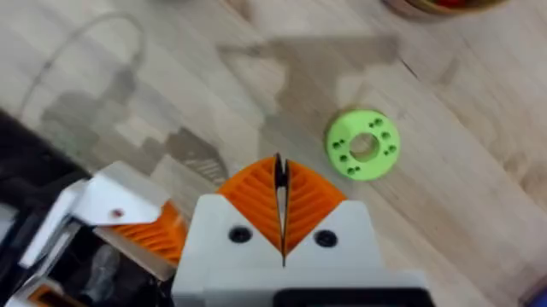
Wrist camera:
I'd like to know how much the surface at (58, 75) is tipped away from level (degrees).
roughly 0°
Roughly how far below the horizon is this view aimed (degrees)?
roughly 72°
